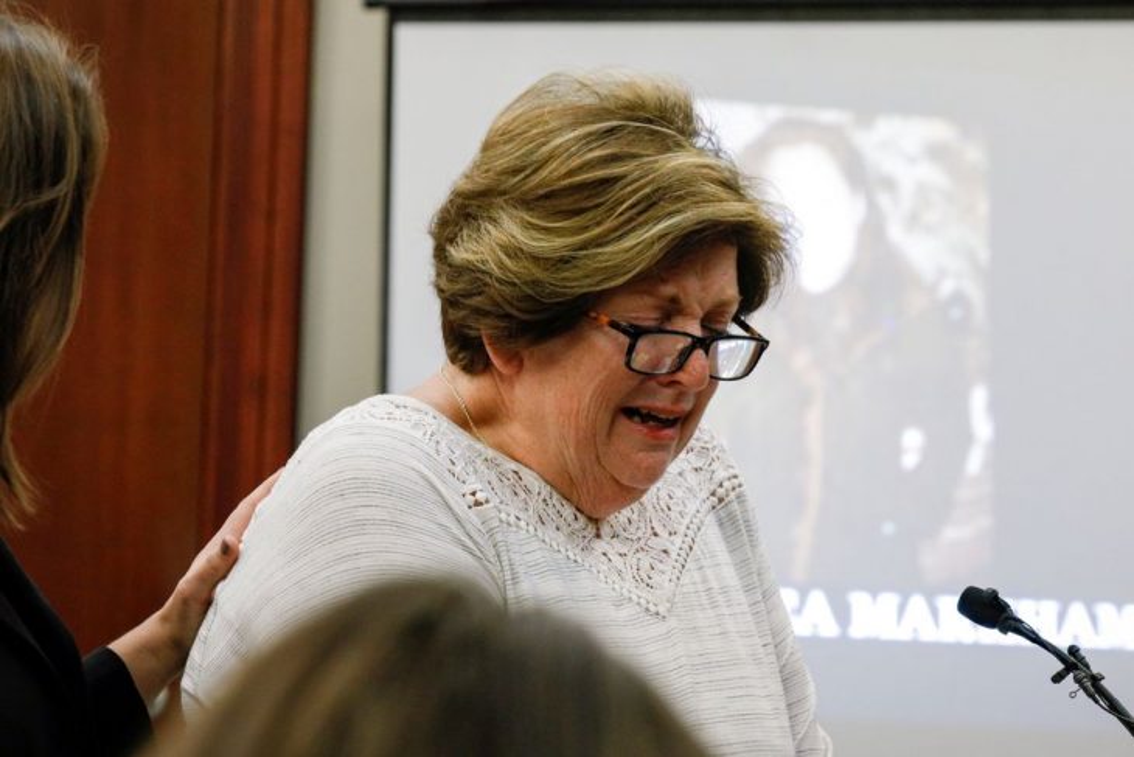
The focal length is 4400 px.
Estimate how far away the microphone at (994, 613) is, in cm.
275.8
